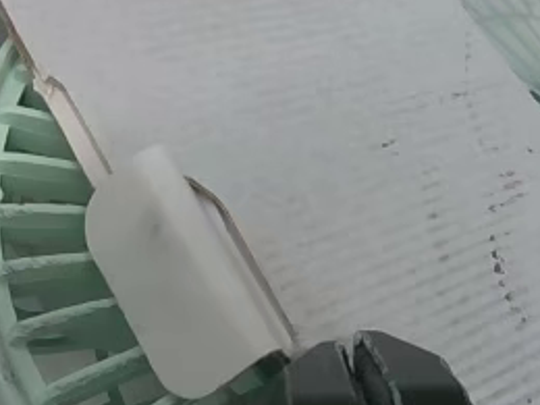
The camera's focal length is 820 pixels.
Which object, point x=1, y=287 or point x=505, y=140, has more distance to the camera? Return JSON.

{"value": "point x=505, y=140"}

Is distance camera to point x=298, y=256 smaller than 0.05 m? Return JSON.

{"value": false}

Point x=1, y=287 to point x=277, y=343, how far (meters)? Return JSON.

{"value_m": 0.037}

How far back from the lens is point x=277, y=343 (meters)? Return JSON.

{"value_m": 0.111}

